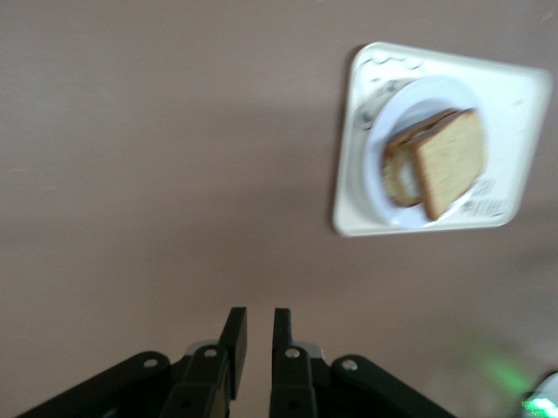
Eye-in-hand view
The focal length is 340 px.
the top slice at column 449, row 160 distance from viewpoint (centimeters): 47
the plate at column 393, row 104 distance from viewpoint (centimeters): 48
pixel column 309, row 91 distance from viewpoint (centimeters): 44
